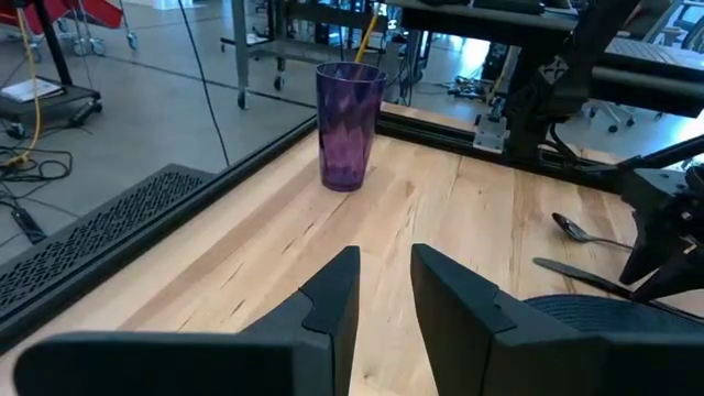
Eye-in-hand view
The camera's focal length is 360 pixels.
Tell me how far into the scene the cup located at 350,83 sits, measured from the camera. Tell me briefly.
Maybe 407mm.
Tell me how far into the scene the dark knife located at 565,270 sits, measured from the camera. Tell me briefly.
Maybe 410mm.
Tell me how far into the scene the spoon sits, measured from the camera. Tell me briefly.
Maybe 464mm.
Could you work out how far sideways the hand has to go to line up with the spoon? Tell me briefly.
Roughly 275mm right for the spoon.
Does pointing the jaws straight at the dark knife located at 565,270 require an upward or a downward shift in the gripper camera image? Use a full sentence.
It has to go down to point at the dark knife located at 565,270.
